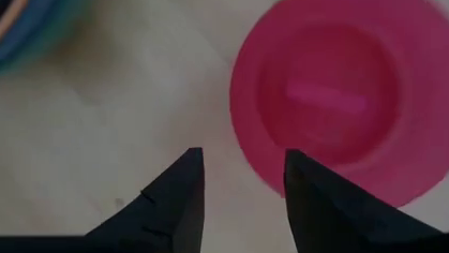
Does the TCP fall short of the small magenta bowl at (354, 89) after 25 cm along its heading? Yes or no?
no
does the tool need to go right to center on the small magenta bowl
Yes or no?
yes
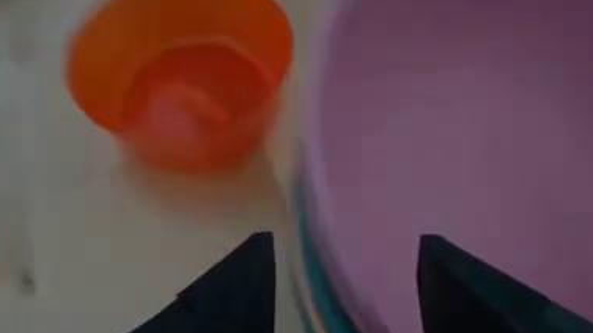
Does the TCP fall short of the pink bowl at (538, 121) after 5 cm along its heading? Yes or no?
yes
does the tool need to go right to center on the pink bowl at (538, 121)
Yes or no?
yes
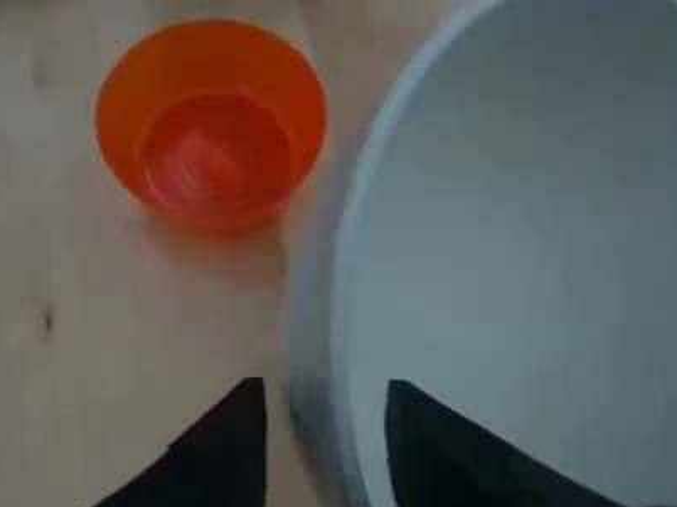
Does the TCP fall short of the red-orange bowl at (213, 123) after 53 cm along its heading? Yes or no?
no
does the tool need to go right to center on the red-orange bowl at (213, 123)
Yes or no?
no
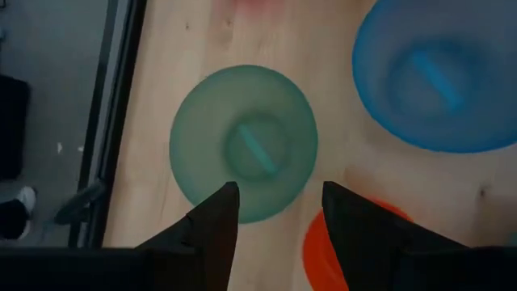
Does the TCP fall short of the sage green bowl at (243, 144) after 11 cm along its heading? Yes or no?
yes
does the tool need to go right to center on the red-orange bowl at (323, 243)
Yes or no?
yes
